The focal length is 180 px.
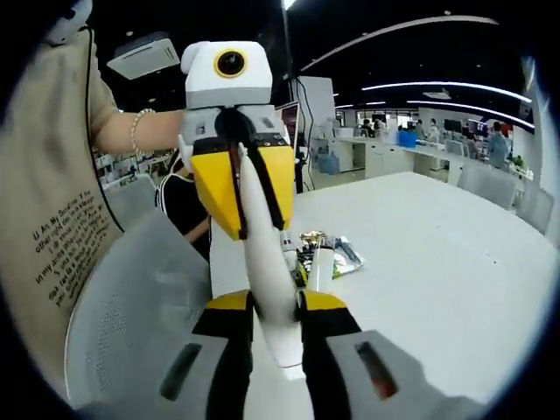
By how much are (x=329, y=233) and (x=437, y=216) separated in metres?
0.386

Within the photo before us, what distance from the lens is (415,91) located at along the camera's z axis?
3.340m

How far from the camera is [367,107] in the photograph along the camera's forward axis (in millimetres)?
4799

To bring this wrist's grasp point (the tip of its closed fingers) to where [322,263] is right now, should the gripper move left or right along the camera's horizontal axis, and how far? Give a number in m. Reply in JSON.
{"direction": "right", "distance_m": 0.063}

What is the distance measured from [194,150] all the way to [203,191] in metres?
0.028

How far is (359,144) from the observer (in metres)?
3.465

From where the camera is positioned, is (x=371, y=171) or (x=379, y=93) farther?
(x=379, y=93)

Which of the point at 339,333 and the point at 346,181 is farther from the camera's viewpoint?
the point at 346,181

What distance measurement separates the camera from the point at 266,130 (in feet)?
0.414

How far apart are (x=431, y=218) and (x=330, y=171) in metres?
3.320

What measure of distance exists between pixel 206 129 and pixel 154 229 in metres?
0.260

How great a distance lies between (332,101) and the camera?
4.196 m

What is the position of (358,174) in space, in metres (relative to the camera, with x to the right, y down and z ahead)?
(1.638, -0.721, 3.493)

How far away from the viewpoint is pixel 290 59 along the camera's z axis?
0.419 metres

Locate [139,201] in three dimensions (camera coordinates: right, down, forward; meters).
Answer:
(-0.685, -0.039, 0.720)

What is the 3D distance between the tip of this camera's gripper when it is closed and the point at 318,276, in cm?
16.1

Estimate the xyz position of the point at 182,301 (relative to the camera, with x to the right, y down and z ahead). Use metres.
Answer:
(-0.156, 0.150, 0.243)

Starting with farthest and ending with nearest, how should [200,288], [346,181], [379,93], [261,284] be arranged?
[379,93], [346,181], [200,288], [261,284]

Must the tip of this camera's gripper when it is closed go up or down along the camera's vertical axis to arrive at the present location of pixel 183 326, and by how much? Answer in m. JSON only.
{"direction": "down", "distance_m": 0.117}

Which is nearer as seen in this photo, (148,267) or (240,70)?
(240,70)

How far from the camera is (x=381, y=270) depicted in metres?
0.303

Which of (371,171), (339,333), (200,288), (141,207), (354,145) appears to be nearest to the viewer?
(339,333)

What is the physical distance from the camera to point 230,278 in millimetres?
339

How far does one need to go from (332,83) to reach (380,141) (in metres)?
3.065

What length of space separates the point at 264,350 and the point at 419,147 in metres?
3.366

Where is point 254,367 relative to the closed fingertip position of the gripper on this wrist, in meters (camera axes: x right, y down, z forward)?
(-0.043, 0.148, 0.044)

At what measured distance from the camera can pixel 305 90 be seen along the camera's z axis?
3.928 meters
